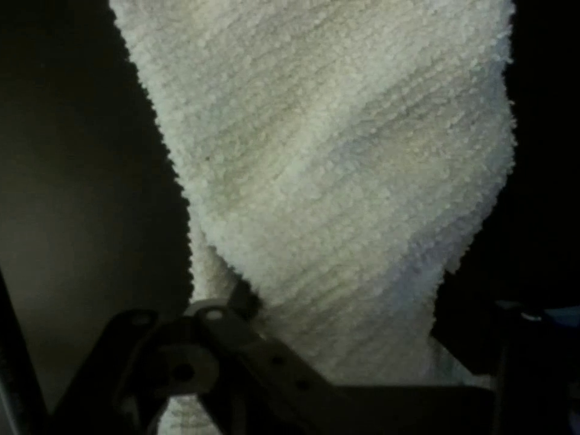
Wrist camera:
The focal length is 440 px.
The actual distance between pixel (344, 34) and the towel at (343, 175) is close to four centimetres.
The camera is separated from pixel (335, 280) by thirteen centimetres.
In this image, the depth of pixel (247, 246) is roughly fourteen centimetres.
